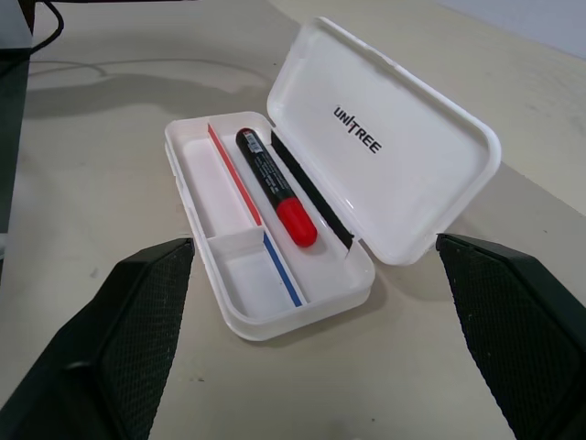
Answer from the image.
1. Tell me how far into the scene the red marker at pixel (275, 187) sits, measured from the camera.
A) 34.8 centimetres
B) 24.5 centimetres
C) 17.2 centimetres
B
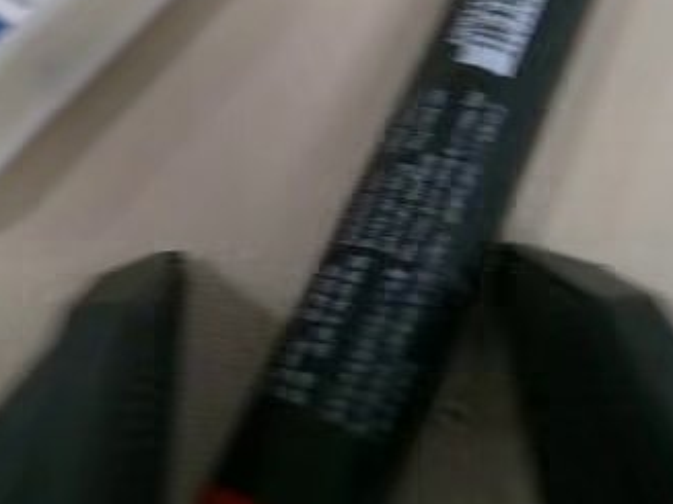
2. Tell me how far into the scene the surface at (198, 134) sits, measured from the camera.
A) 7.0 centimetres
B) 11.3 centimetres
B
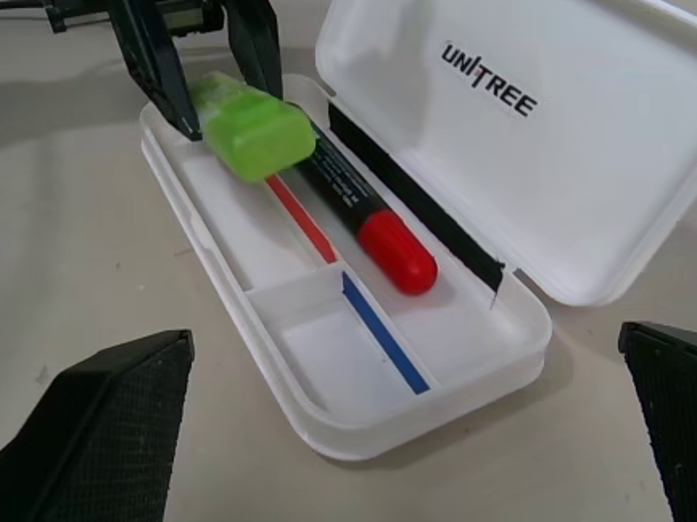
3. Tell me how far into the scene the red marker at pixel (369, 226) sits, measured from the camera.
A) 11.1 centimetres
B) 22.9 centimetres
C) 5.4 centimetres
B
